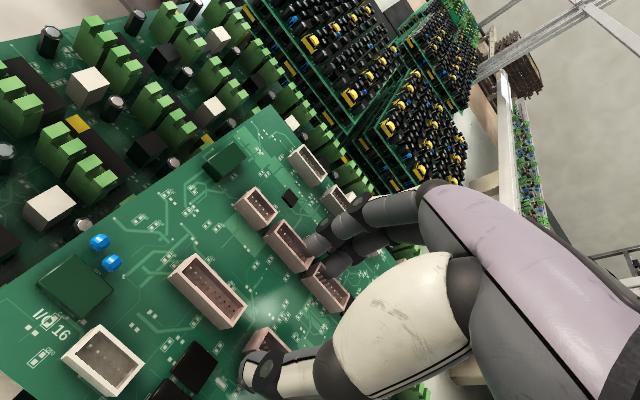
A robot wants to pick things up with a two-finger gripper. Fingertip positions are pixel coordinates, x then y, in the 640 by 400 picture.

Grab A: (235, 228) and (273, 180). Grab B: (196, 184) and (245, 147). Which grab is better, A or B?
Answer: B

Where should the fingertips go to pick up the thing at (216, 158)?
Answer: [[189, 196], [249, 138]]

